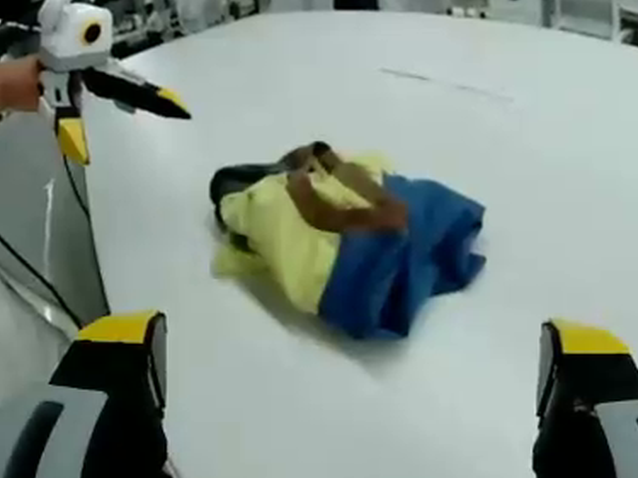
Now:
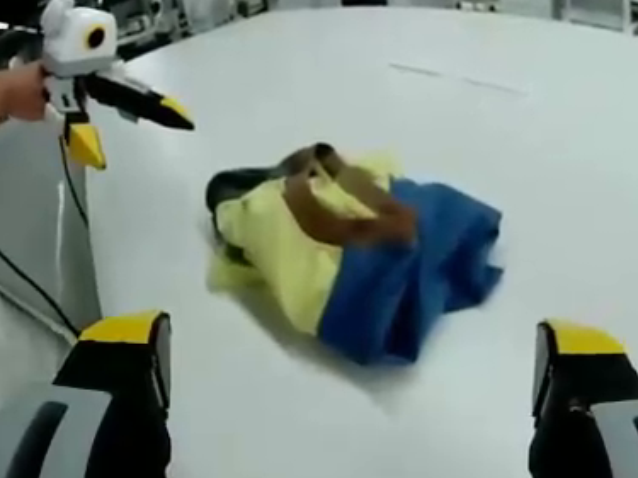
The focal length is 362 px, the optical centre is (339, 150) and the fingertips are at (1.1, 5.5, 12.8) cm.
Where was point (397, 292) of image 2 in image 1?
[388, 277]
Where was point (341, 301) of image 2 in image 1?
[339, 284]
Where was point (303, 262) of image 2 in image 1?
[304, 249]
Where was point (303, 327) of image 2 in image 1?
[305, 307]
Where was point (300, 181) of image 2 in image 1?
[301, 175]
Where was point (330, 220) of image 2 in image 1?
[330, 210]
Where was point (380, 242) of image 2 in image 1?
[374, 231]
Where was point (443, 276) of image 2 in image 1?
[431, 263]
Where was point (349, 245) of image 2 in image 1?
[347, 233]
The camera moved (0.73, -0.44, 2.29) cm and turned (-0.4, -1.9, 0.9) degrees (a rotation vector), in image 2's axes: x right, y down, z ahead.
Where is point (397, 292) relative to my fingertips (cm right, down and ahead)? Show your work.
In image 1: (388, 277)
Lens distortion: too large to triangulate
Depth ≈ 18.4 cm
Right of the camera ≈ 3.2 cm
Down from the camera ≈ 7.7 cm
From the fingertips = (right, down, depth) − fingertips = (3.2, 7.7, 18.4) − (1.1, 5.5, 12.8) = (2.1, 2.2, 5.6) cm
Would closing now pinch that exact spot? no
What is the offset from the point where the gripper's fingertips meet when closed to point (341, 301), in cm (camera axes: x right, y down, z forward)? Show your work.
In image 1: (339, 284)
Lens distortion: too large to triangulate
Depth ≈ 19.1 cm
Right of the camera ≈ 0.1 cm
Down from the camera ≈ 8.5 cm
From the fingertips = (right, down, depth) − fingertips = (0.1, 8.5, 19.1) − (1.1, 5.5, 12.8) = (-1.0, 3.0, 6.3) cm
Would closing now pinch that exact spot? no
